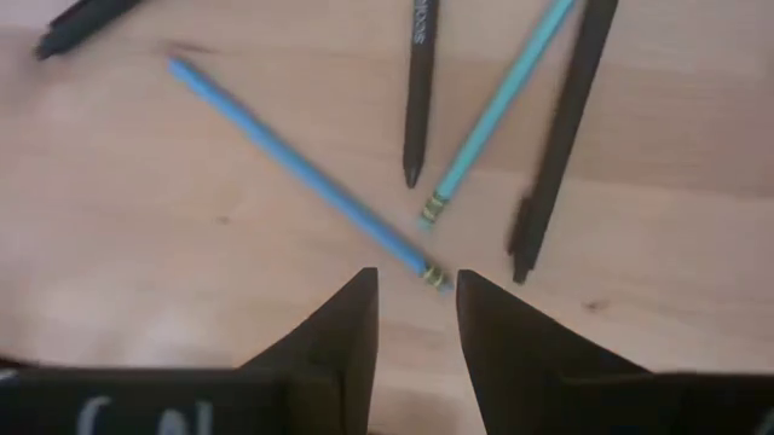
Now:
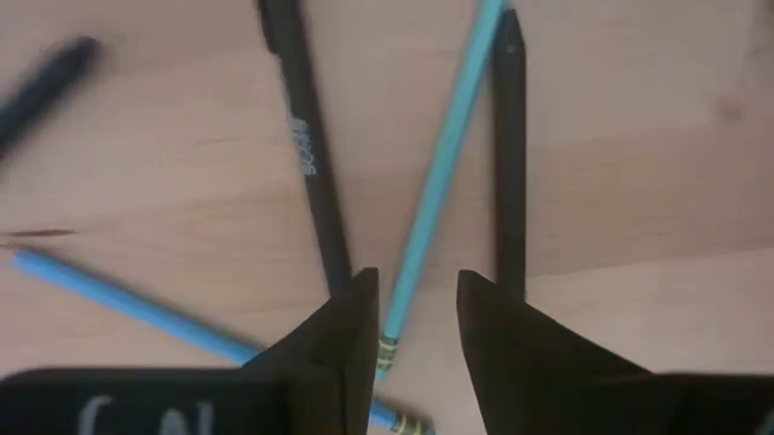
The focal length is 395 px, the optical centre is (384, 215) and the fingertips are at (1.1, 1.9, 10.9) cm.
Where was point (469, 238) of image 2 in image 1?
[528, 130]
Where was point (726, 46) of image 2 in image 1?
out of view
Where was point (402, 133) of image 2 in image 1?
[500, 27]
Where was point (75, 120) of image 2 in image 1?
out of view
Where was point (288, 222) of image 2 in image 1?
[388, 83]
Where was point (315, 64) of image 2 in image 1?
out of view
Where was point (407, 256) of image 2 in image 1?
[472, 137]
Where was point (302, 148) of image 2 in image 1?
[418, 18]
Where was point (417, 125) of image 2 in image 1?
[515, 23]
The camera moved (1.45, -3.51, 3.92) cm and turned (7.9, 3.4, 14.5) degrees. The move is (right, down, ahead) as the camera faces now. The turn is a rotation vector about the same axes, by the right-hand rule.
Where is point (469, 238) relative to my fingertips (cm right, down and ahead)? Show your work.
Same point in image 1: (528, 130)
Lens distortion: small
Without the rotation = (528, 130) rotated by (-7.9, -3.4, -14.5) degrees = (481, 157)
Disparity in y = 157 - 238 = -81 px
Pixels from centre = 157 - 215 = -58 px
Depth = (focal length · move down - pixels from centre · move ahead) / disparity = (395 · (-3.51) - (-58) · 3.92) / (-81) = (-1386.45 - (-227.36)) / (-81) = -1159.09 / (-81) = 14.3 cm
Right of the camera = (x - centre x) · depth / focal length = (469 - 384) · 14.3 / 395 = 3.1 cm
Down from the camera = (y - centre y) · depth / focal length = (238 - 215) · 14.3 / 395 = 0.8 cm
Offset = (right, down, depth) - fingertips = (3.1, 0.8, 14.3) - (1.1, 1.9, 10.9) = (2.0, -1.1, 3.4) cm
Between the fingers? no
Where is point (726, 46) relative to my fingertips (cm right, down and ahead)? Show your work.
Same point in image 1: out of view, so can't triangulate
Depth by eye ≈ 12.3 cm
Right of the camera ≈ 10.8 cm
Down from the camera ≈ -5.3 cm
Offset = (right, down, depth) - fingertips = (10.8, -5.3, 12.3) - (1.1, 1.9, 10.9) = (9.7, -7.2, 1.4) cm
Between the fingers? no
